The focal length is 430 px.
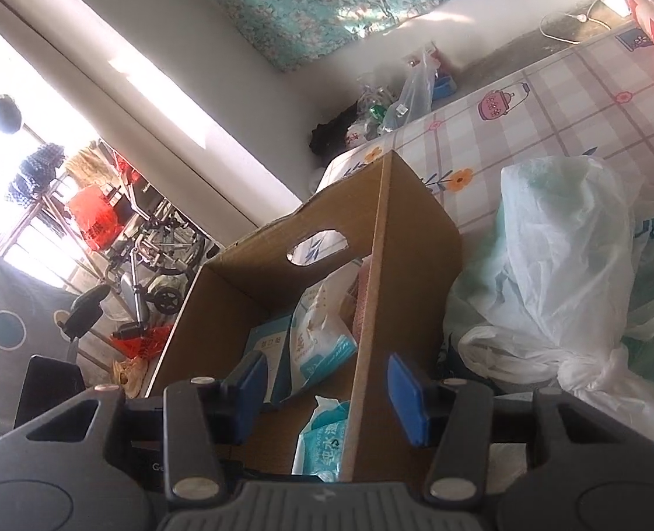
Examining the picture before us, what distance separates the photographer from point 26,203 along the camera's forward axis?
6.743 ft

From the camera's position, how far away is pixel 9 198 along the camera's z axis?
77.65 inches

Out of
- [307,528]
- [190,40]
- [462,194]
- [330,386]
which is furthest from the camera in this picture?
[190,40]

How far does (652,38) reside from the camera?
0.324 metres

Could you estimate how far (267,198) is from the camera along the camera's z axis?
71.00 inches

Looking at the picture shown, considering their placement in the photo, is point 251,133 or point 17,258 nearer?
point 251,133

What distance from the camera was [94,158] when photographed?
2.520 meters

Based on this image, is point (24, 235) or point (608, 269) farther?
point (24, 235)

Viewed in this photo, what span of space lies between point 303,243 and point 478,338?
0.287 m

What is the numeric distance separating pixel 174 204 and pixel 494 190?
1509 mm

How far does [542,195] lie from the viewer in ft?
0.783

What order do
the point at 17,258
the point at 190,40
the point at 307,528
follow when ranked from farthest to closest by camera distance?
the point at 17,258 → the point at 190,40 → the point at 307,528

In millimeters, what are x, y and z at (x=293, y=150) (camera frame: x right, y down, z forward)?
(-144, -496, 1836)

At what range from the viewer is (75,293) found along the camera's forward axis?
2.310 m

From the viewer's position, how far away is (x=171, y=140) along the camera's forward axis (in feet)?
5.466

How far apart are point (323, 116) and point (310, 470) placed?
1.962 meters

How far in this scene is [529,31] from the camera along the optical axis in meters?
1.518

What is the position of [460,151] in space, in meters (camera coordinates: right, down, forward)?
(0.171, -0.146, 0.528)

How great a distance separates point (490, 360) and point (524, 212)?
91mm

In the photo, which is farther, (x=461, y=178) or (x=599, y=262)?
(x=461, y=178)

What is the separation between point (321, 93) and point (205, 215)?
31.96 inches

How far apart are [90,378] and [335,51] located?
86.06 inches

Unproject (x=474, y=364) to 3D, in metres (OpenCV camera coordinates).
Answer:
(0.085, 0.057, 0.235)
